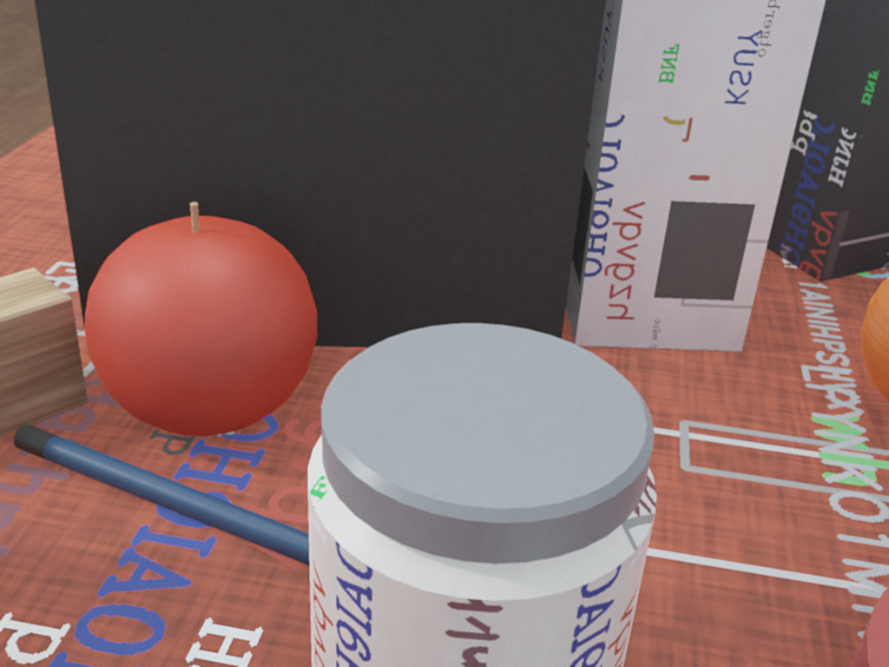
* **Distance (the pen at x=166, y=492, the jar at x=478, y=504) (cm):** 16.6
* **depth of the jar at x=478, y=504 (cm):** 20.5
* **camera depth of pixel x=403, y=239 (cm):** 41.0
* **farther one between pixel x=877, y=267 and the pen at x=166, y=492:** pixel x=877, y=267
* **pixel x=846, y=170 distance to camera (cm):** 48.1
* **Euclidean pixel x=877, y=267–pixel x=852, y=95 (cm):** 9.9
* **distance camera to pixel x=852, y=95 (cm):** 46.9
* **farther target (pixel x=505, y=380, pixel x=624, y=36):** pixel x=624, y=36
